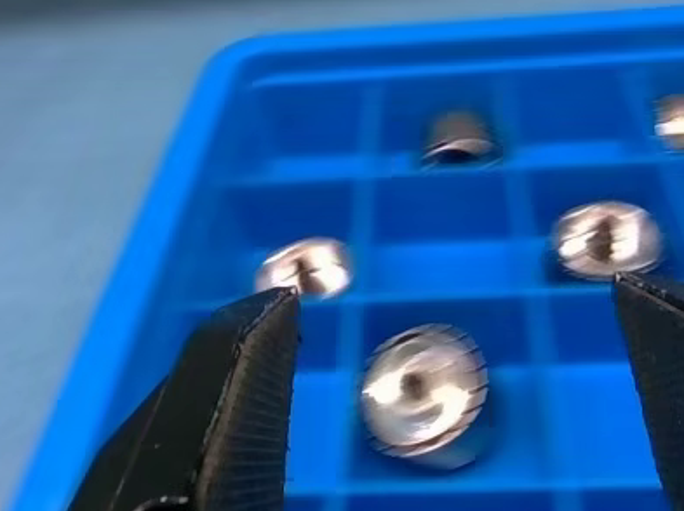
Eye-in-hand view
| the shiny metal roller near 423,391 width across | 35 mm. |
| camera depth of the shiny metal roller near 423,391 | 190 mm. |
